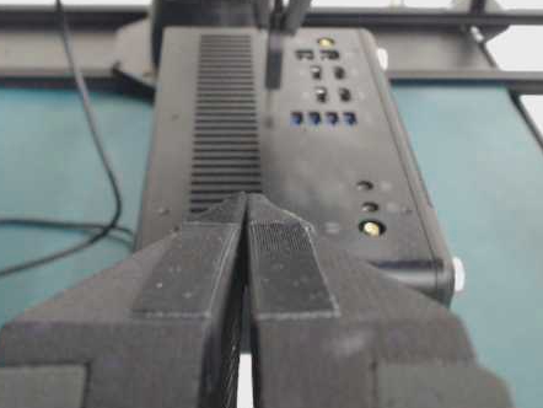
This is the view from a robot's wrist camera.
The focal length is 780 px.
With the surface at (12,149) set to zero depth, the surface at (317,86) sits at -31.1cm.
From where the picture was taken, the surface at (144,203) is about 31.9cm away.
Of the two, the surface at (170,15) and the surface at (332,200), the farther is the surface at (170,15).
